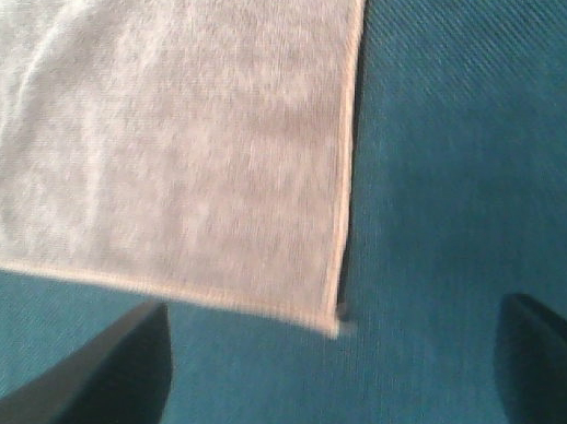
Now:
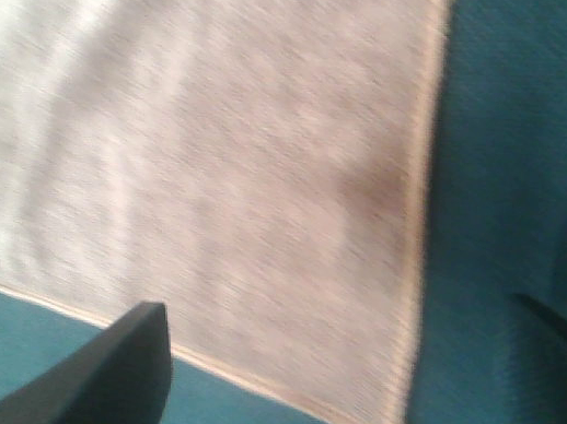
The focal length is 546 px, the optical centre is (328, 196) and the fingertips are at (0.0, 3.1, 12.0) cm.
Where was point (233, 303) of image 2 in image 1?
[196, 232]
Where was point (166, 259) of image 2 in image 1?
[136, 205]
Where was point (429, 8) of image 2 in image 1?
out of view
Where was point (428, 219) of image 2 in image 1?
[356, 139]
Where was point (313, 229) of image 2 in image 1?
[267, 159]
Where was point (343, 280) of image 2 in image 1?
[291, 197]
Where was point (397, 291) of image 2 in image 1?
[334, 199]
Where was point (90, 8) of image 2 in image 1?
out of view
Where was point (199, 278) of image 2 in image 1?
[166, 217]
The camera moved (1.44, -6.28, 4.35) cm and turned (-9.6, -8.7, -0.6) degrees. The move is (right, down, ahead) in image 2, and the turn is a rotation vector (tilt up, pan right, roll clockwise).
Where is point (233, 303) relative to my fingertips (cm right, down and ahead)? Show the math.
In image 1: (196, 232)
Lens distortion: small
Without the rotation = (196, 232) rotated by (9.6, 8.7, 0.6) degrees = (281, 139)
Disparity in y = 139 - 303 = -164 px
Pixels from centre = 139 - 196 = -57 px
Depth = (focal length * move down - pixels from centre * move ahead) / disparity = (546 * (-6.28) - (-57) * 4.35) / (-164) = (-3428.88 - (-247.95)) / (-164) = -3180.93 / (-164) = 19.4 cm
Right of the camera = (x - centre x) * depth / focal length = (233 - 328) * 19.4 / 546 = -3.4 cm
Down from the camera = (y - centre y) * depth / focal length = (303 - 196) * 19.4 / 546 = 3.8 cm
From the fingertips = (right, down, depth) - fingertips = (-3.4, 3.8, 19.4) - (0.0, 3.1, 12.0) = (-3.4, 0.7, 7.4) cm
If I closed now, would that point be between the fingertips? no
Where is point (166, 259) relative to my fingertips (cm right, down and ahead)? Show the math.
In image 1: (136, 205)
Lens distortion: small
Without the rotation = (136, 205) rotated by (9.6, 8.7, 0.6) degrees = (224, 113)
Disparity in y = 113 - 259 = -146 px
Pixels from centre = 113 - 196 = -83 px
Depth = (focal length * move down - pixels from centre * move ahead) / disparity = (546 * (-6.28) - (-83) * 4.35) / (-146) = (-3428.88 - (-361.05)) / (-146) = -3067.83 / (-146) = 21.0 cm
Right of the camera = (x - centre x) * depth / focal length = (166 - 328) * 21.0 / 546 = -6.2 cm
Down from the camera = (y - centre y) * depth / focal length = (259 - 196) * 21.0 / 546 = 2.4 cm
From the fingertips = (right, down, depth) - fingertips = (-6.2, 2.4, 21.0) - (0.0, 3.1, 12.0) = (-6.2, -0.7, 9.0) cm
If I closed now, would that point be between the fingertips? no
